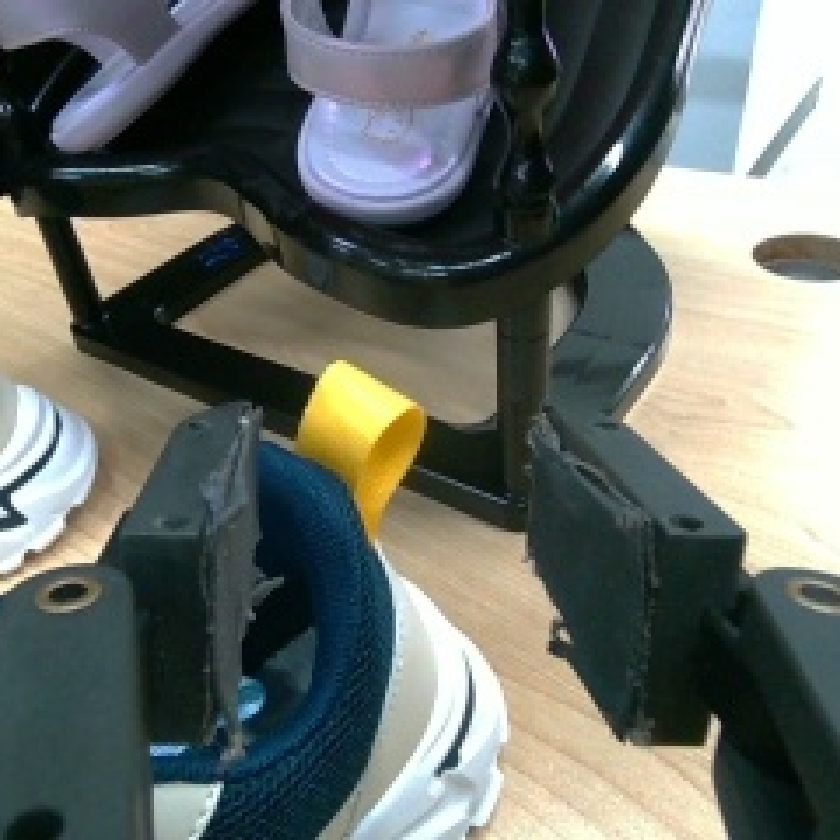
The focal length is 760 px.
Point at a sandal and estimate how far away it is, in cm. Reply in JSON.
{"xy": [397, 78], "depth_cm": 18.4}
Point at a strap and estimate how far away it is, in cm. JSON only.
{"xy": [362, 428], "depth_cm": 14.9}
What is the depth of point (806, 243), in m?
0.378
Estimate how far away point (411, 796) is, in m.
0.167
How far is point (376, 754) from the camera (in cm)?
15.5
